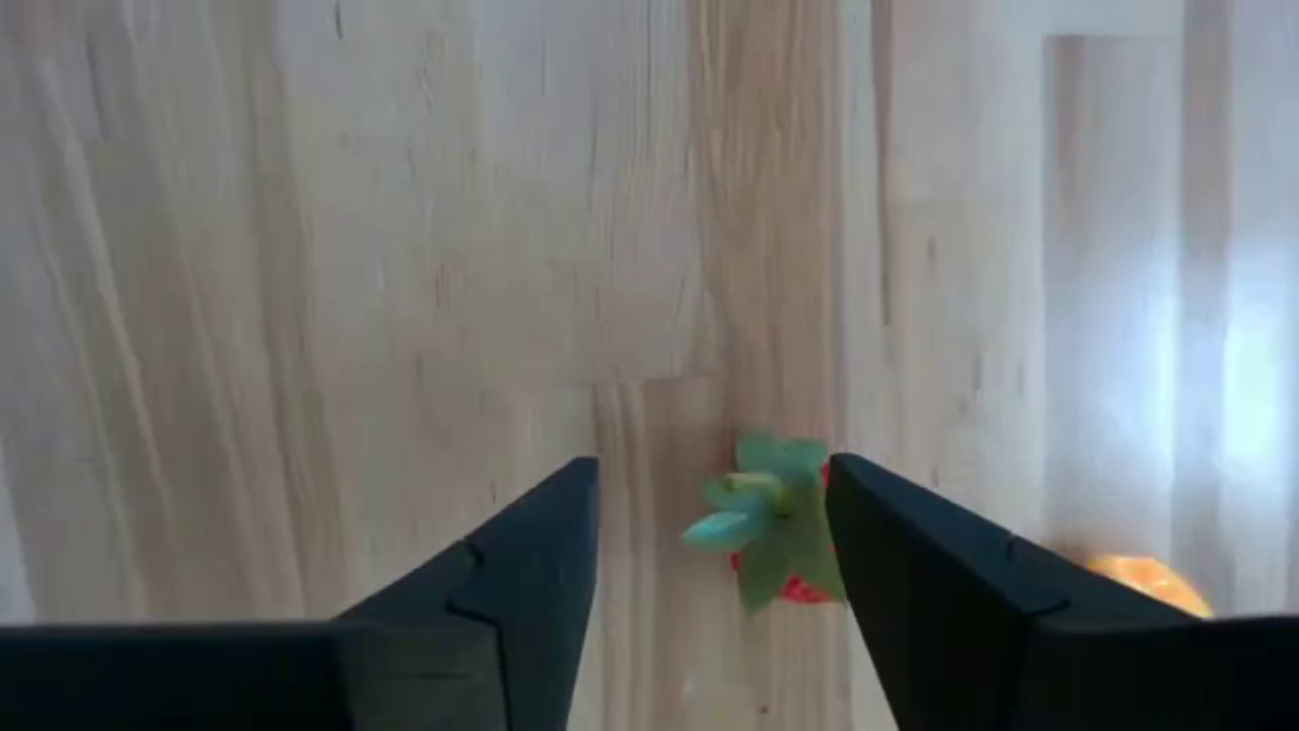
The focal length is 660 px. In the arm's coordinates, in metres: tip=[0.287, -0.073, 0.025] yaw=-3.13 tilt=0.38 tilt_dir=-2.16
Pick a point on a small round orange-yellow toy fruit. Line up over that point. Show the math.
Small round orange-yellow toy fruit: pixel (1166, 581)
Going straight down, the gripper lands at: (672, 439)
Error right in the picture ≈ 0.125 m
Error up in the picture ≈ -0.038 m
Picture right, in the arm's axes = (cos(yaw), sin(yaw)) = (cos(-3.13), sin(-3.13)) = (-1.000, -0.012)
Picture up, in the arm's axes = (-sin(yaw), cos(yaw)) = (0.012, -1.000)
Move = error right × picture right + error up × picture up = 0.125 × (-1.000, -0.012) + (-0.038) × (0.012, -1.000) = (-0.125, 0.036) m
Goal = tip + move = (0.287, -0.073) + (-0.125, 0.036) = (0.162, -0.037) m
Distance to move = √((-0.125)² + 0.036²) = 0.130 m
Lined up to begin with (within 0.02 m)? 0.130 ≥ 0.02, so no
